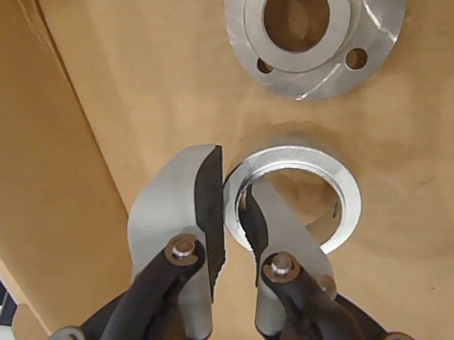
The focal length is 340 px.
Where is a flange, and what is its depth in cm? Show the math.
Position in the image: (294, 48)
Opposite edges: (224, 1), (405, 1)
Apparent size = 405 - 224 = 181 px
Physical size ≈ 5.4 cm
Depth = focal length · physical size / apparent size = 340 · 5.4 / 181 = 10.1 cm
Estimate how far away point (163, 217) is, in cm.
9.5
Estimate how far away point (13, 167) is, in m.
0.15
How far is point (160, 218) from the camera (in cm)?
9.5
